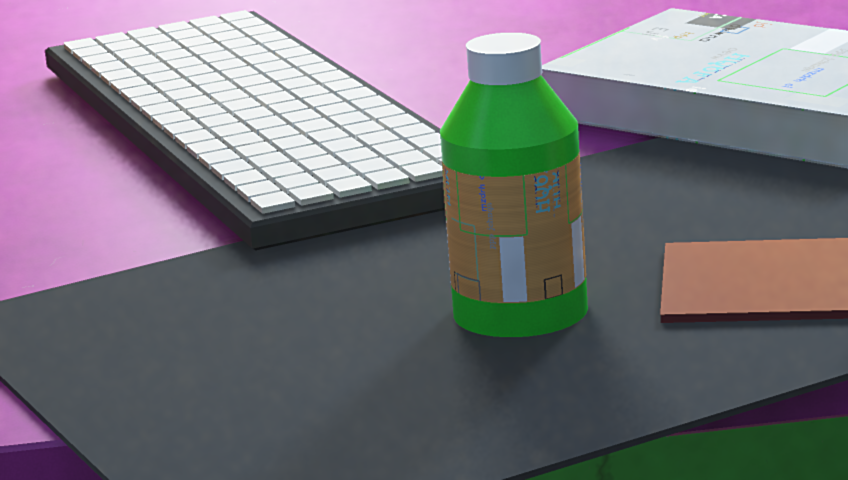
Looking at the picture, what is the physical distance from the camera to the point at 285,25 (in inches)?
59.36

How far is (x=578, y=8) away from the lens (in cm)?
149.5

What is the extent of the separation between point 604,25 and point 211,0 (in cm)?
27.1

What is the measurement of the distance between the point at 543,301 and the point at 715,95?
244mm

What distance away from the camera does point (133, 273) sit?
111.6 cm

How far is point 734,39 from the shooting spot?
1.303m

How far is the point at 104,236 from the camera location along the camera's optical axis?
1174 millimetres

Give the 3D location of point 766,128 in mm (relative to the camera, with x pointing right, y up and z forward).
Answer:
(165, 54, 1203)

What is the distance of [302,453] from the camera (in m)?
0.924

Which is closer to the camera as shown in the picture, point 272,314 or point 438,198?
point 272,314

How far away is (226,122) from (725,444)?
990mm

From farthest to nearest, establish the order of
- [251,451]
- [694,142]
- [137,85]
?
[137,85] > [694,142] > [251,451]

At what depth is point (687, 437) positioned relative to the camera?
2.148 meters

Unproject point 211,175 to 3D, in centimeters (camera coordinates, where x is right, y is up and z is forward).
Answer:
(-10.2, 3.1, 119.4)

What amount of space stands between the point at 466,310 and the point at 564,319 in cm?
4.0

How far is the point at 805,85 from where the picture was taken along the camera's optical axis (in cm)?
121.8

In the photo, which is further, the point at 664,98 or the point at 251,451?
the point at 664,98
